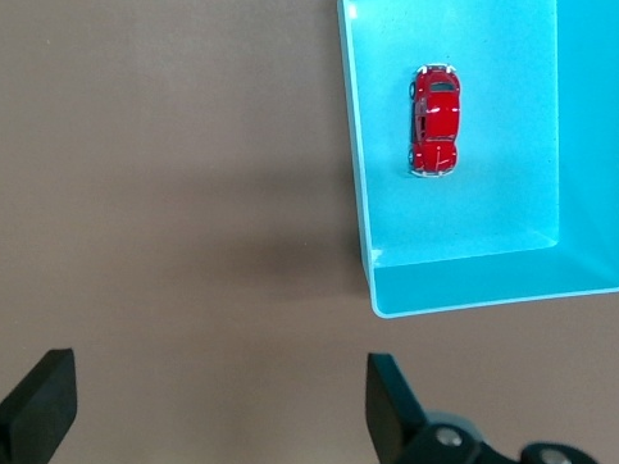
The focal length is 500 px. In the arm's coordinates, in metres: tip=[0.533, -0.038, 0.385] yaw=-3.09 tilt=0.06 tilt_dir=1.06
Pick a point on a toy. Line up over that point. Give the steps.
Toy: pixel (436, 86)
Spot straight below the gripper: (257, 179)
Offset right in the image ≈ 0.180 m
Offset up in the image ≈ 0.099 m
Image right, in the arm's axes = (cos(yaw), sin(yaw)) = (cos(-3.09), sin(-3.09)) = (-0.999, -0.052)
Image up, in the arm's axes = (-sin(yaw), cos(yaw)) = (0.052, -0.999)
Move = offset right × image right + offset up × image up = 0.180 × (-0.999, -0.052) + 0.099 × (0.052, -0.999) = (-0.175, -0.108) m
New position = tip + move = (0.533, -0.038) + (-0.175, -0.108) = (0.358, -0.146) m
Distance to move = √((-0.175)² + (-0.108)²) = 0.206 m
Lined up to begin with (within 0.02 m)? 0.206 ≥ 0.02, so no
